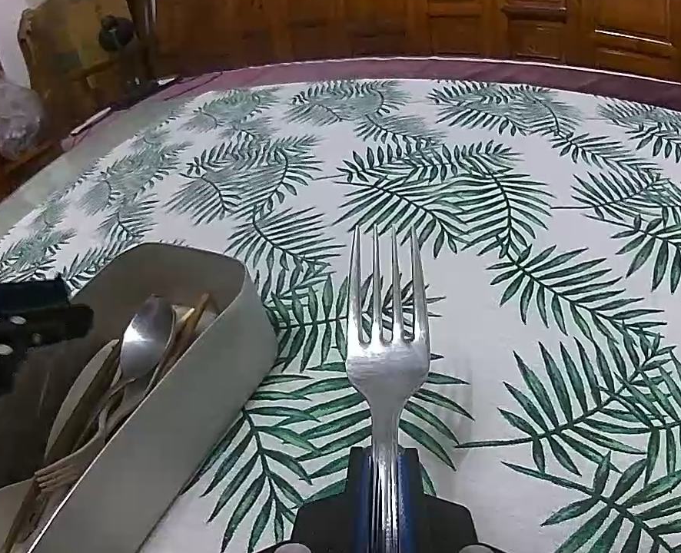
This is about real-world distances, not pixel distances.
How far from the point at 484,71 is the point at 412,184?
2.539ft

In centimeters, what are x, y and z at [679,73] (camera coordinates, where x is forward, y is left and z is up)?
(83.3, -77.1, 52.1)

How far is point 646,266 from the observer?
25.2 cm

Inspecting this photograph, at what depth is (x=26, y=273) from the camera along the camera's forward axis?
0.445 meters

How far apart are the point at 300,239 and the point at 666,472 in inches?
11.00

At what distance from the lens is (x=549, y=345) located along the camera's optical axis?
0.224m

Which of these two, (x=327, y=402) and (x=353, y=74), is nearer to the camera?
(x=327, y=402)

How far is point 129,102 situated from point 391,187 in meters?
1.615

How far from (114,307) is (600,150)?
419mm

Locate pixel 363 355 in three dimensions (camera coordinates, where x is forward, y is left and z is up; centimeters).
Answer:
(14.6, -0.7, -2.4)

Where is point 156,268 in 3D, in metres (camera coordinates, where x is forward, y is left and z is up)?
(0.293, 0.120, 0.008)

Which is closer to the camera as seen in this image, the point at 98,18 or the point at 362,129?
the point at 362,129

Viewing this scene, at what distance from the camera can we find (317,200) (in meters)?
0.389

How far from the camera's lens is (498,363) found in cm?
22.3

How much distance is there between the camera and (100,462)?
0.528 ft

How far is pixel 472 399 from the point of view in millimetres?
210

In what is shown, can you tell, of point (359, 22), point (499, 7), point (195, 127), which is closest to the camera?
point (195, 127)

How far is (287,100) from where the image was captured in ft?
2.160

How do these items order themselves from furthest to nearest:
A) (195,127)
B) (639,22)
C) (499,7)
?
(499,7)
(639,22)
(195,127)

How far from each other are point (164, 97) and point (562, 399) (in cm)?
166.1

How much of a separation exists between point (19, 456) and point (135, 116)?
2.724ft

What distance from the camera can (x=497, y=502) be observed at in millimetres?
167

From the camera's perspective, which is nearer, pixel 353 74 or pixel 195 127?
pixel 195 127
